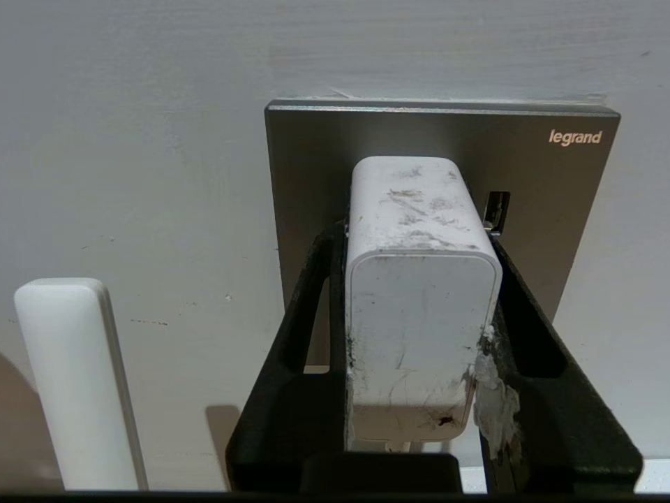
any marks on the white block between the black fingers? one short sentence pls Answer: It has dark smudges and scuffs on its top and front.
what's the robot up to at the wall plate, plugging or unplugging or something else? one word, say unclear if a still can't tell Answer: Unclear
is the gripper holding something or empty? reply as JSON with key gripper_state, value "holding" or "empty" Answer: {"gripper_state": "holding"}
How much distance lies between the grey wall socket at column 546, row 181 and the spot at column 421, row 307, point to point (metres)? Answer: 0.054 meters.
